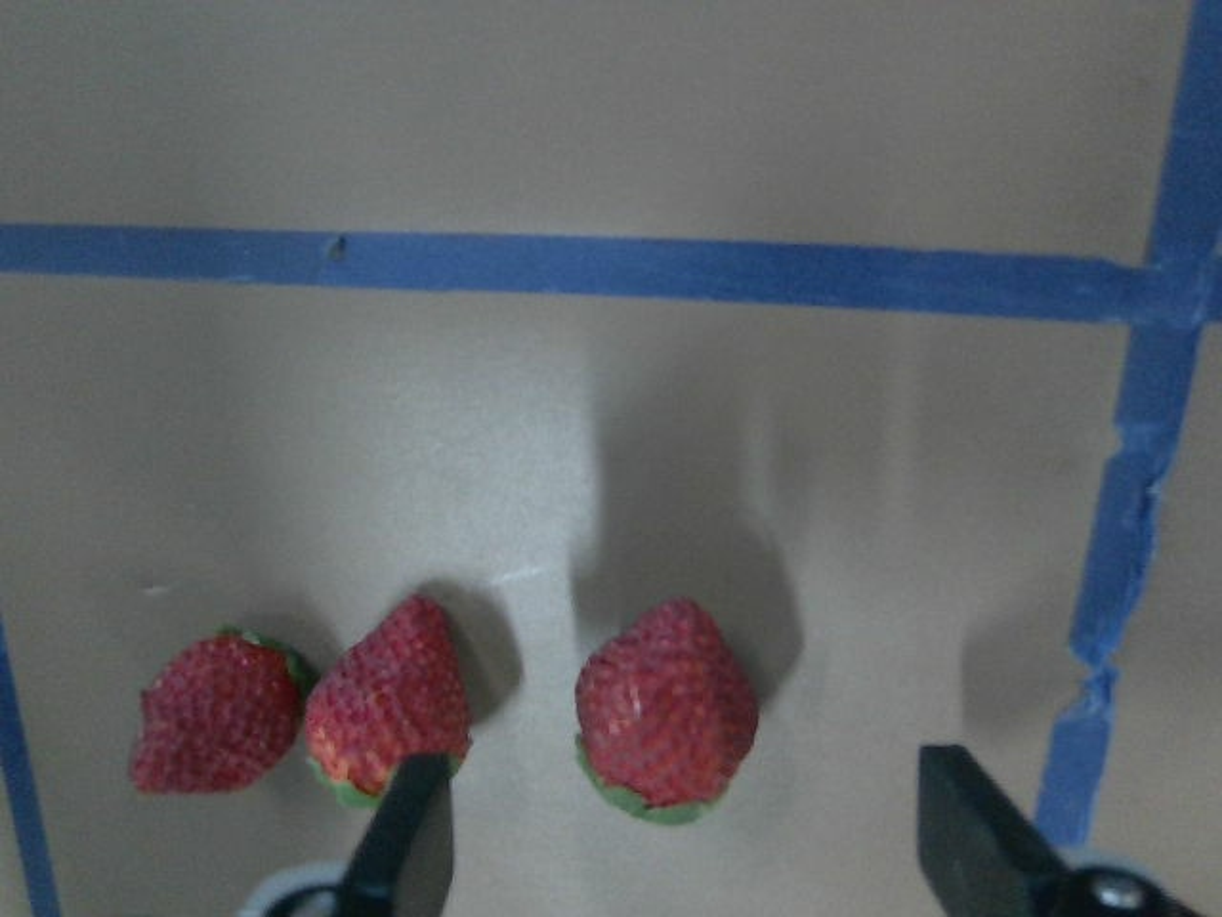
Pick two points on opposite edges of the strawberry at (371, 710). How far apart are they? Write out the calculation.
Actual size ≈ 2.9 cm
Endpoints: (308, 739), (458, 671)
Size in pixels = √((458 − 308)² + (739 − 671)²) = 165 px
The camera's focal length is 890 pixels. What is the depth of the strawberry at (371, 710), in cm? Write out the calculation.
Depth = focal length × actual size ÷ size in pixels = 890 × 2.9 ÷ 165 = 15.6 cm
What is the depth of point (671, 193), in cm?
14.6
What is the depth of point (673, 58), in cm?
14.0
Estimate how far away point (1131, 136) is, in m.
0.129
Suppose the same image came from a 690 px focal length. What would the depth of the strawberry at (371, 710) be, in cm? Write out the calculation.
Depth = focal length × actual size ÷ size in pixels = 690 × 2.9 ÷ 165 = 12.1 cm
